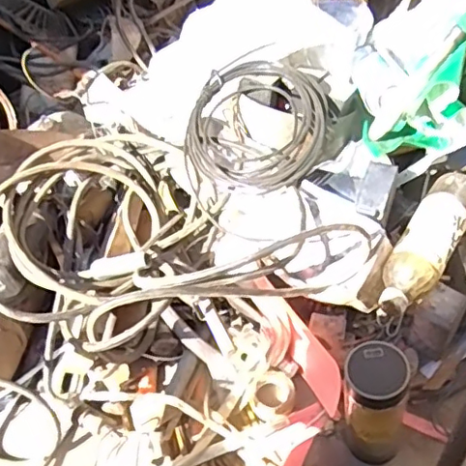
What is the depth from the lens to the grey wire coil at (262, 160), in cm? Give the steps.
Edges: (188, 123), (330, 122)
Physical size across the line of sight ≈ 19.1 cm
Apparent size = √((330 - 188)² + (123 - 122)²) = 142 px
Focal length ≈ 570 px
Distance = focal length · physical size / apparent size = 570 · 19.1 / 142 = 76.7 cm
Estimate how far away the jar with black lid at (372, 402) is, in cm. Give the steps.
Edges: (377, 340), (375, 465)
Physical size across the line of sight ≈ 13.8 cm
Apparent size = √((377 - 375)² + (465 - 340)²) = 125 px
Distance = focal length · physical size / apparent size = 570 · 13.8 / 125 = 62.9 cm
